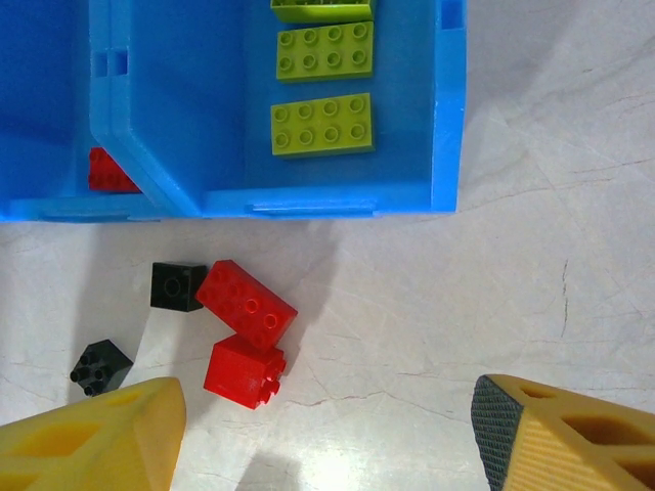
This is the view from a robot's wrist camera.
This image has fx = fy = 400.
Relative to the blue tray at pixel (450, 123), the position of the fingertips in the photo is lower.
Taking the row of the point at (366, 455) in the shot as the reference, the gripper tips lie above it.
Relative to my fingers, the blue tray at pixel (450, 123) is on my right.
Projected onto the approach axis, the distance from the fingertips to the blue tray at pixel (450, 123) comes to 0.09 metres.
